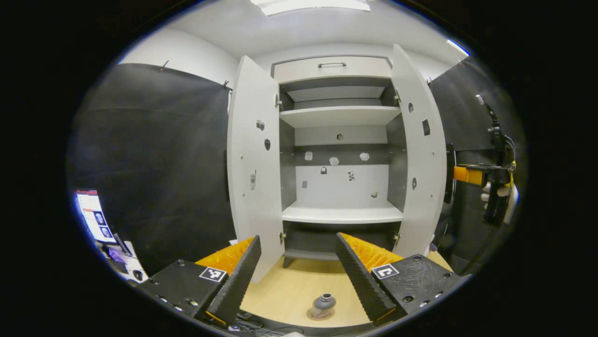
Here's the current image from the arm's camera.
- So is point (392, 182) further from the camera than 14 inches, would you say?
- Yes
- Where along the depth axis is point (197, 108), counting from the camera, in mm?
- That's 781 millimeters.
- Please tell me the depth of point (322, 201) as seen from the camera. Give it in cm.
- 73.7 centimeters from the camera.
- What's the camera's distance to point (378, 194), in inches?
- Point (378, 194) sits about 26.0 inches away.
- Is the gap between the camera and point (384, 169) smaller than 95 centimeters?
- Yes
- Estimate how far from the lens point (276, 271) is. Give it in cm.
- Point (276, 271) sits about 53.4 centimeters away.
